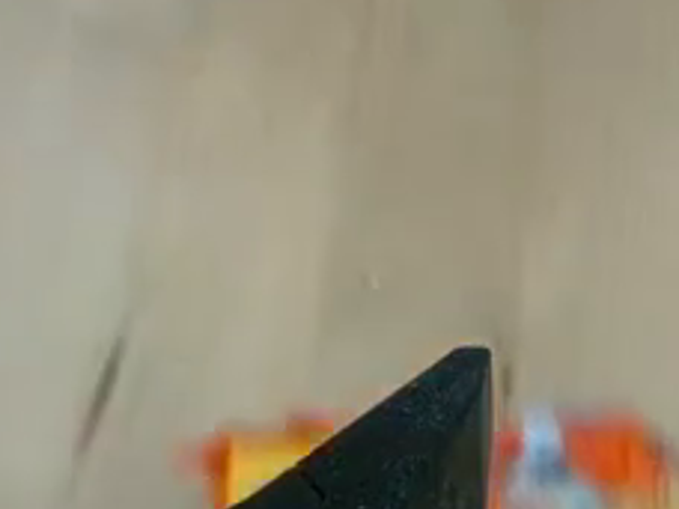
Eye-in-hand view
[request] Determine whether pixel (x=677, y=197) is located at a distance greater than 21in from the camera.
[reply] No
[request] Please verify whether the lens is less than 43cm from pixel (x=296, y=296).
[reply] Yes
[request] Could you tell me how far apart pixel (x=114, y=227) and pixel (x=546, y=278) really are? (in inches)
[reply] 4.1in
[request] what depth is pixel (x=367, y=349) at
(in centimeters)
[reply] 23.4cm
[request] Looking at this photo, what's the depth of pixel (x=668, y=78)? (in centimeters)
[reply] 27.1cm
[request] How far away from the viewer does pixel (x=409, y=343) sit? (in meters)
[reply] 0.236m
